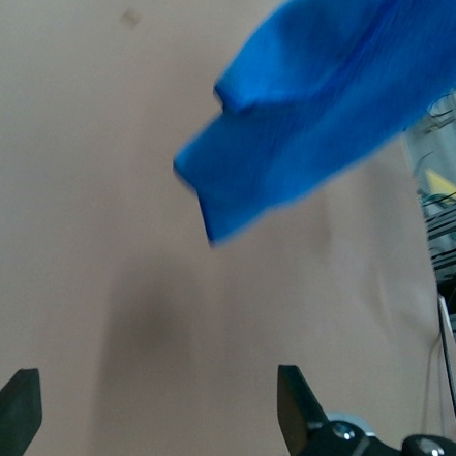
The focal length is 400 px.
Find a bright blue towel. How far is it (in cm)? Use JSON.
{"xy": [352, 59], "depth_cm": 22.9}
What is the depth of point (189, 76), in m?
0.637
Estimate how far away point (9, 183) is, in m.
0.405
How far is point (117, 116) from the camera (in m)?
0.520
